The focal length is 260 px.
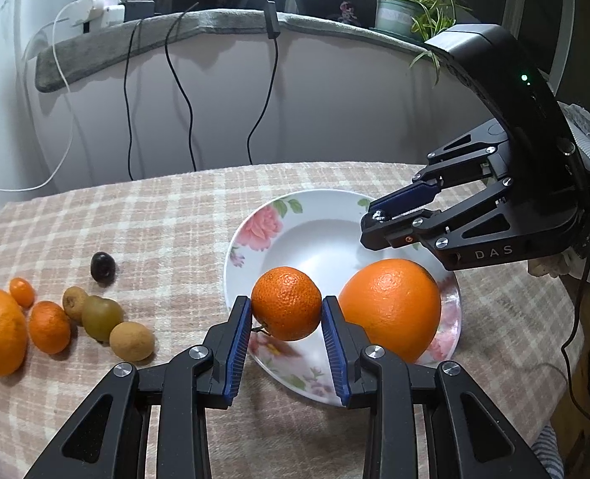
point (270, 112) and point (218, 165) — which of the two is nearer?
point (270, 112)

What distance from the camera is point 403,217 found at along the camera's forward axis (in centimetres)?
15.7

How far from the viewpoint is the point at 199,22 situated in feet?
0.859

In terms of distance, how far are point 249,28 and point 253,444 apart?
488 millimetres

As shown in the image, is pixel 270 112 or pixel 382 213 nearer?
pixel 382 213

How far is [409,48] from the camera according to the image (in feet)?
1.236

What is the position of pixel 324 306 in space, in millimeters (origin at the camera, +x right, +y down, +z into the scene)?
(14, 30, 115)

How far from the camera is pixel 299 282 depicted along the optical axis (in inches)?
4.80

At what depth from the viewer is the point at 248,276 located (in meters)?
0.169

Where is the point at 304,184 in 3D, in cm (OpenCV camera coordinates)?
(1.1, -6.4, 29.4)

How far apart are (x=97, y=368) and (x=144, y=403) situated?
4.57 inches

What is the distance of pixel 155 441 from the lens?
10.2 cm

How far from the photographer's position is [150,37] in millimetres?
255

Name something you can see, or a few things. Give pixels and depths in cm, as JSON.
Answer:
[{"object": "large orange", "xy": [390, 306], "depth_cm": 12.1}, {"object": "bench", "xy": [191, 210], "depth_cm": 24.0}, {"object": "mandarin", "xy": [286, 303], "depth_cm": 11.6}]

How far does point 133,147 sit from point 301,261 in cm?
40.1

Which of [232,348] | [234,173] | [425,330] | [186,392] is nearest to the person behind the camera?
[186,392]

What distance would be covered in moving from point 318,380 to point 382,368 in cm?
7.0

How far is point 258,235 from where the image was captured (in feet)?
0.632
